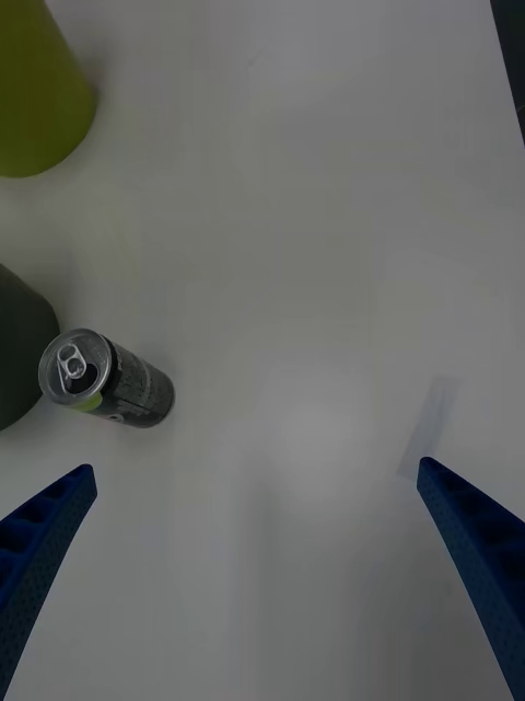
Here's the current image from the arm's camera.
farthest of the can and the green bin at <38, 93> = the green bin
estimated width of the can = 50 mm
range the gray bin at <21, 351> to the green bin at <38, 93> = 258 mm
